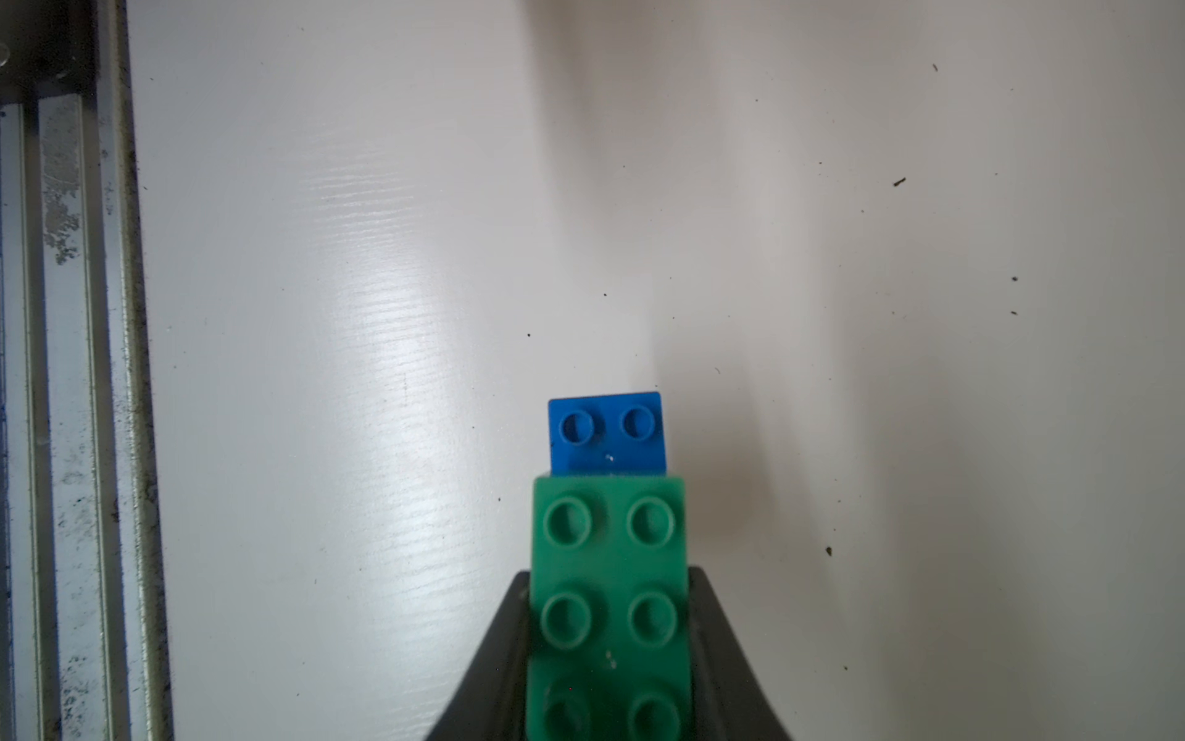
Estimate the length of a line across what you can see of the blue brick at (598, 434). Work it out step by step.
Actual size ≈ 2.6 cm
Edges: (550, 437), (662, 432)
Size in the image = √((662 - 550)² + (437 - 432)²) = 112 px
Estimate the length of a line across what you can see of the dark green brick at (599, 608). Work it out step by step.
Actual size ≈ 2.9 cm
Edges: (531, 608), (686, 608)
Size in the image = 686 - 531 = 155 px
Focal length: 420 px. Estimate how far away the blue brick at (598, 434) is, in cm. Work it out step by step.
Depth = focal length × actual size / size in the image = 420 × 2.6 / 112 = 9.8 cm
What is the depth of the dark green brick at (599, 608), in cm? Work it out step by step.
Depth = focal length × actual size / size in the image = 420 × 2.9 / 155 = 7.9 cm
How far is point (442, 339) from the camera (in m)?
0.214
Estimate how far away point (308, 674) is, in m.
0.196
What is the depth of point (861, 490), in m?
0.212
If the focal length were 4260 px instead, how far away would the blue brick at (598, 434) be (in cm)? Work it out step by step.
Depth = focal length × actual size / size in the image = 4260 × 2.6 / 112 = 98.9 cm
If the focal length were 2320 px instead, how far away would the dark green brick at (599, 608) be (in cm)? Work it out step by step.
Depth = focal length × actual size / size in the image = 2320 × 2.9 / 155 = 43.4 cm
